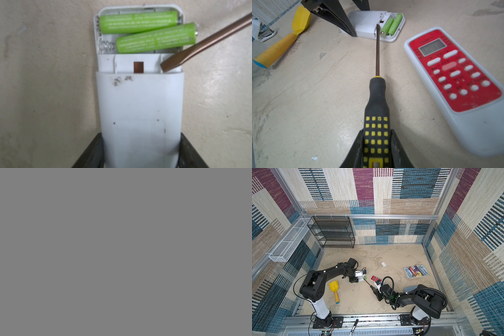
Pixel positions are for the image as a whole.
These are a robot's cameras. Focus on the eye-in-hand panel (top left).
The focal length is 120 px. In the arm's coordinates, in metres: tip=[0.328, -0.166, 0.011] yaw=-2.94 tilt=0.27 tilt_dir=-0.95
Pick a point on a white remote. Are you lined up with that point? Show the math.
White remote: pixel (140, 115)
Going straight down, the gripper lands at: (138, 140)
Error right in the image ≈ 0.003 m
Error up in the image ≈ 0.029 m
Image right, in the arm's axes = (cos(yaw), sin(yaw)) = (cos(-2.94), sin(-2.94)) = (-0.980, -0.200)
Image up, in the arm's axes = (-sin(yaw), cos(yaw)) = (0.200, -0.980)
Move = error right × image right + error up × image up = 0.003 × (-0.980, -0.200) + 0.029 × (0.200, -0.980) = (0.003, -0.029) m
Goal = tip + move = (0.328, -0.166) + (0.003, -0.029) = (0.331, -0.195) m
Length of the move = √(0.003² + (-0.029)²) = 0.029 m
Lined up (within 0.02 m)? 0.029 ≥ 0.02, so no
